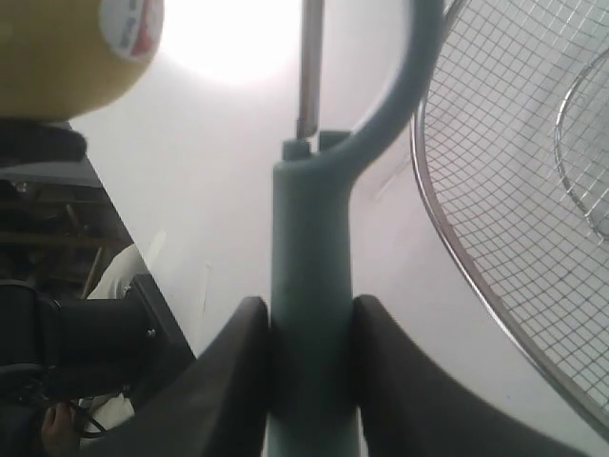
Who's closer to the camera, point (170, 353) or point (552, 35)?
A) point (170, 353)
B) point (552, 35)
B
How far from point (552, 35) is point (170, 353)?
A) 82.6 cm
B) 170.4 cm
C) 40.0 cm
C
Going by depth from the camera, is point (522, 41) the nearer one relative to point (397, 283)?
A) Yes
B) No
A
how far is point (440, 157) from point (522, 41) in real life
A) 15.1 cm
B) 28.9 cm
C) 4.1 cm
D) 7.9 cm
D
